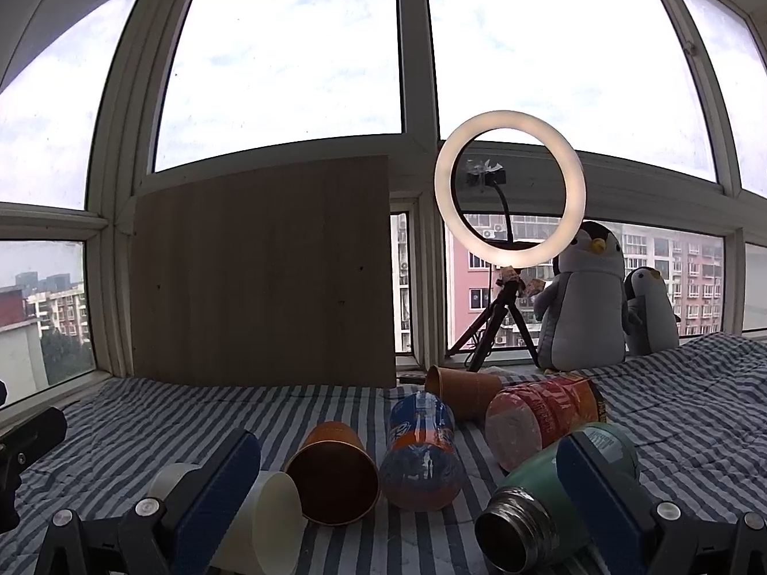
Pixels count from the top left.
The white cup at (267, 524), as compared with the green flask, is found further to the left in the image.
If the robot picked up the soda bottle at (422, 460), it would carry it to the white cup at (267, 524) by moving it to the left in the frame.
Judged by distance to the camera, the white cup at (267, 524) versus the red-labelled bottle at (538, 420) is closer.
The answer for where the red-labelled bottle at (538, 420) is vertically in the image relative to the green flask is up.
Shifting the orange paper cup at (336, 478) onto where the red-labelled bottle at (538, 420) is means going, along the camera's axes, 16.4 cm to the right, 4.4 cm up and 0.8 cm forward.
the red-labelled bottle at (538, 420) is the destination; in depth from the camera, the green flask goes farther
the green flask is the destination; in depth from the camera, the soda bottle at (422, 460) goes closer
